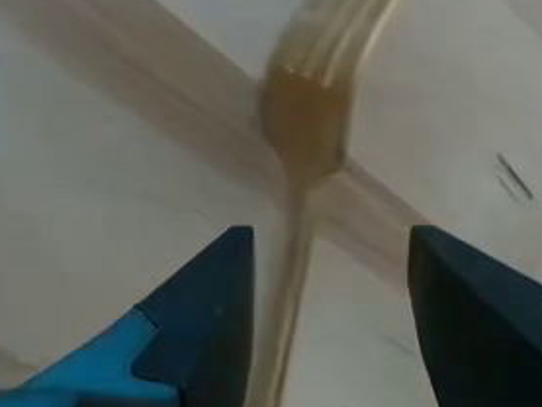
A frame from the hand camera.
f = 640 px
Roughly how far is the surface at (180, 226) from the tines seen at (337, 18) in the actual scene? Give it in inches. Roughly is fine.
2 in.

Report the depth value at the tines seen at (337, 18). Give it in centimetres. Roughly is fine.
12 cm.

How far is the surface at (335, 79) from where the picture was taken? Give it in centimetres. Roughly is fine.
12 cm.

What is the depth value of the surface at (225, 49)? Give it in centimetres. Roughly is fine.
12 cm.

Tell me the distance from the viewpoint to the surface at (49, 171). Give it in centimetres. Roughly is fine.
12 cm.

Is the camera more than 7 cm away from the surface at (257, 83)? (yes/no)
Yes.

